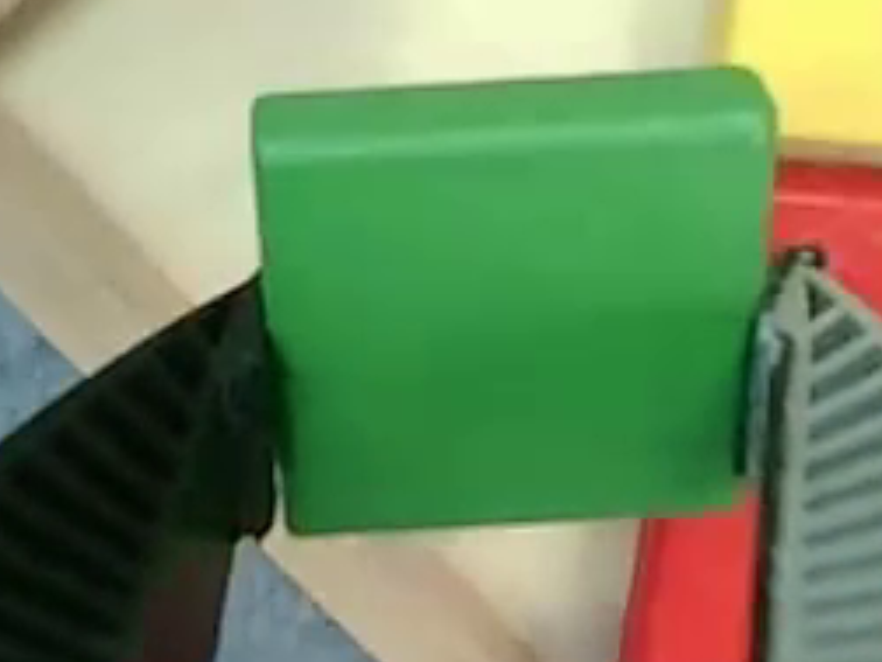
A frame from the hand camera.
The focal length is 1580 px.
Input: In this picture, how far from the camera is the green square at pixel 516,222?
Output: 4.6 inches
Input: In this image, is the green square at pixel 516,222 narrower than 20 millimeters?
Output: No
